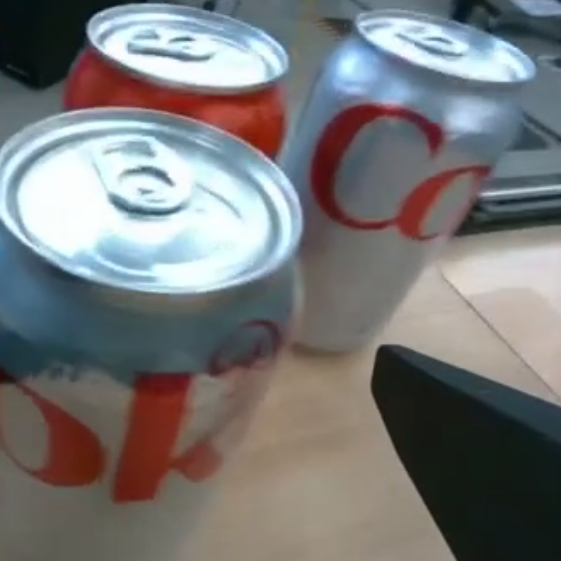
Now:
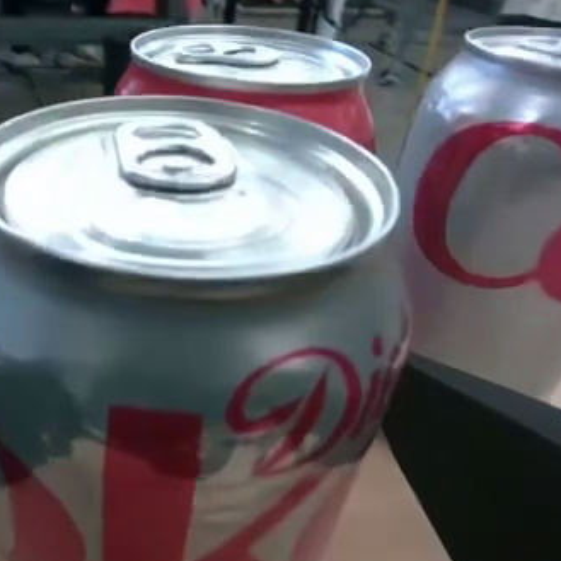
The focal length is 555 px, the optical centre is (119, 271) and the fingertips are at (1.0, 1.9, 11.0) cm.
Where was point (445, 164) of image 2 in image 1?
[337, 133]
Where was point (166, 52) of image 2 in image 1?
[115, 34]
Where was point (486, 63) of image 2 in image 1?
[370, 52]
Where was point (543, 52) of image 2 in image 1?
[412, 41]
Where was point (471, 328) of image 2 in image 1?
[349, 260]
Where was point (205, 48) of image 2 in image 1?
[151, 35]
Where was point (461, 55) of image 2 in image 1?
[351, 39]
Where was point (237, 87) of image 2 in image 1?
[181, 88]
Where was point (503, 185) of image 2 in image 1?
[376, 153]
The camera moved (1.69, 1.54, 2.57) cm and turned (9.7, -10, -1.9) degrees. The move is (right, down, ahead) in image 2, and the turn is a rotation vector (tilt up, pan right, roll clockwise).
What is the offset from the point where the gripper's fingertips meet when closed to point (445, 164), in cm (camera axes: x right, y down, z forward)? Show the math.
Same point in image 1: (337, 133)
Lens distortion: small
With the camera's turn undone = (337, 133) rotated by (-9.7, 10, 1.9) degrees = (454, 231)
Shift in y = 231 - 164 = 67 px
Pixels from centre = 231 - 271 = -40 px
Depth = (focal length · move down - pixels from centre · move ahead) / shift = (555 · 1.54 - (-40) · 2.57) / 67 = (854.7 - (-102.8)) / 67 = 957.5 / 67 = 14.3 cm
Right of the camera = (x - centre x) · depth / focal length = (445 - 119) · 14.3 / 555 = 8.4 cm
Down from the camera = (y - centre y) · depth / focal length = (164 - 271) · 14.3 / 555 = -2.8 cm
Offset = (right, down, depth) - fingertips = (8.4, -2.8, 14.3) - (1.0, 1.9, 11.0) = (7.4, -4.7, 3.3) cm
Between the fingers? no
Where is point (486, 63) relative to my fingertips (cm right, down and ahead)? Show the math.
Same point in image 1: (370, 52)
Lens distortion: small
With the camera's turn undone = (370, 52) rotated by (-9.7, 10, 1.9) degrees = (487, 149)
Shift in y = 149 - 63 = 86 px
Pixels from centre = 149 - 271 = -122 px
Depth = (focal length · move down - pixels from centre · move ahead) / shift = (555 · 1.54 - (-122) · 2.57) / 86 = (854.7 - (-313.54)) / 86 = 1168.24 / 86 = 13.6 cm
Right of the camera = (x - centre x) · depth / focal length = (486 - 119) · 13.6 / 555 = 9.0 cm
Down from the camera = (y - centre y) · depth / focal length = (63 - 271) · 13.6 / 555 = -5.1 cm
Offset = (right, down, depth) - fingertips = (9.0, -5.1, 13.6) - (1.0, 1.9, 11.0) = (8.0, -7.0, 2.6) cm
Between the fingers? no
